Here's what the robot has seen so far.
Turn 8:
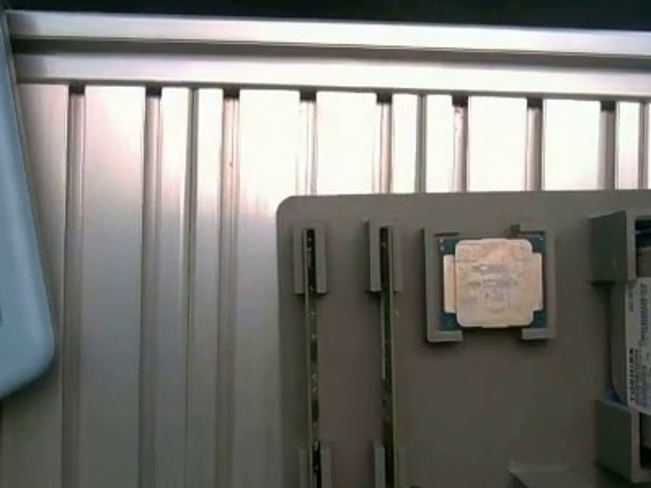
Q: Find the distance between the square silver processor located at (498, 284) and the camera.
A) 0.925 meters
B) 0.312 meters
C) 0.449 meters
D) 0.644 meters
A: B
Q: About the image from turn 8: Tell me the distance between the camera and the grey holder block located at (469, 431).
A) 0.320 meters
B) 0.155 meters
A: A
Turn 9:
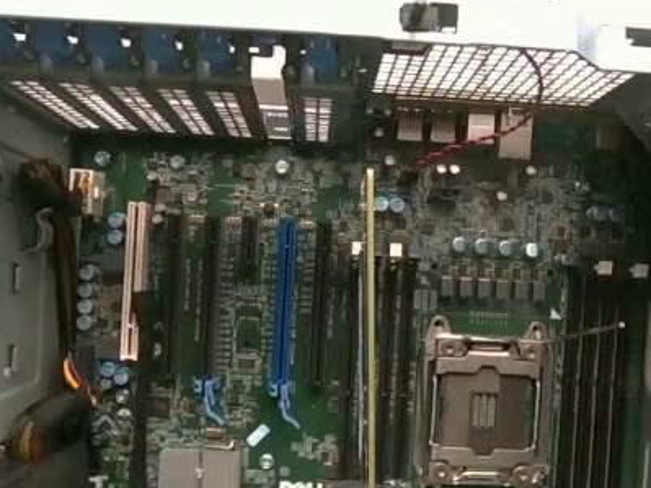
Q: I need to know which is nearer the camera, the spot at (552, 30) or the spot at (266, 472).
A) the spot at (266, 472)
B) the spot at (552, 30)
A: B
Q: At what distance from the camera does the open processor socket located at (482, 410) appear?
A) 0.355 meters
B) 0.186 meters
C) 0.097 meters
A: A
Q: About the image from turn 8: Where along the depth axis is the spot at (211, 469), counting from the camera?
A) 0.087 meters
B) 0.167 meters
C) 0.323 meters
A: C
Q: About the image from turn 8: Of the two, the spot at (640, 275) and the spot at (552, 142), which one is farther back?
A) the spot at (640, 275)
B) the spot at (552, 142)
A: B
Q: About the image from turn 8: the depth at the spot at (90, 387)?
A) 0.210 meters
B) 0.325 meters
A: B
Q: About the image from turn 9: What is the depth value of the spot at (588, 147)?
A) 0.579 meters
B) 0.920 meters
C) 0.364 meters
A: C
